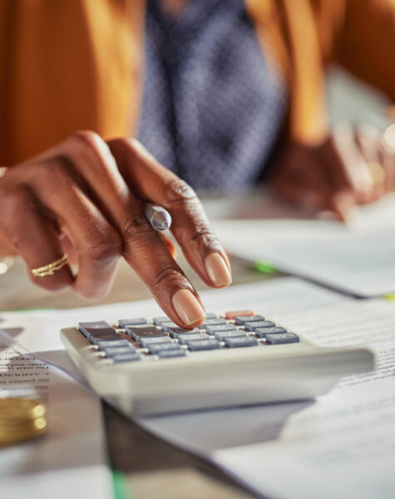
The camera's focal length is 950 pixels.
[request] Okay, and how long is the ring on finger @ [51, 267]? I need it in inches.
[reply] That's around 0.8 inches.
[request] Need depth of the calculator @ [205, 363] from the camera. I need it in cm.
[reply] The depth is 36.0 centimetres.
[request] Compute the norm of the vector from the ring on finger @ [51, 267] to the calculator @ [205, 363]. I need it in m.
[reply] Approximately 0.151 metres.
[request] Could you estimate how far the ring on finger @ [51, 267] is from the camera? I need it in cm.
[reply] That's 48.4 centimetres.
